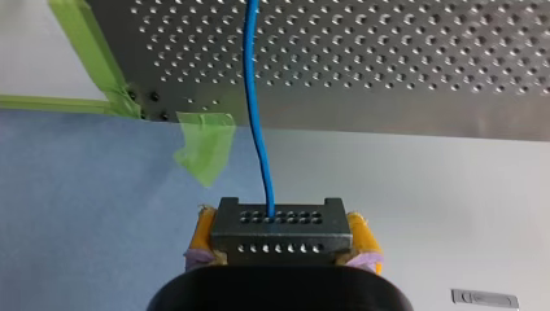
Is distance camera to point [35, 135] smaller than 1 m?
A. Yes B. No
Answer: A
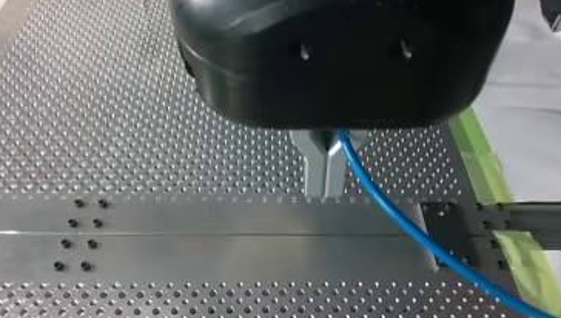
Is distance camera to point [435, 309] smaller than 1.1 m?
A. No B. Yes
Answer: B
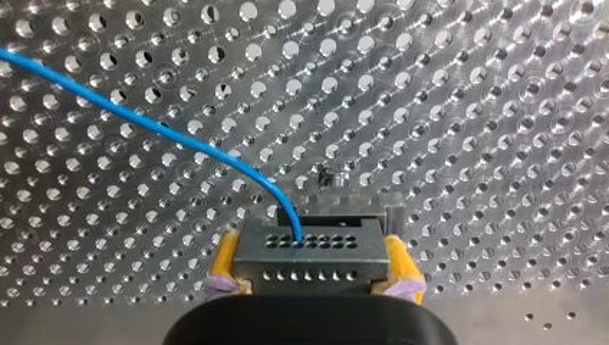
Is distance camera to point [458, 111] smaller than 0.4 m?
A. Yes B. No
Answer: A
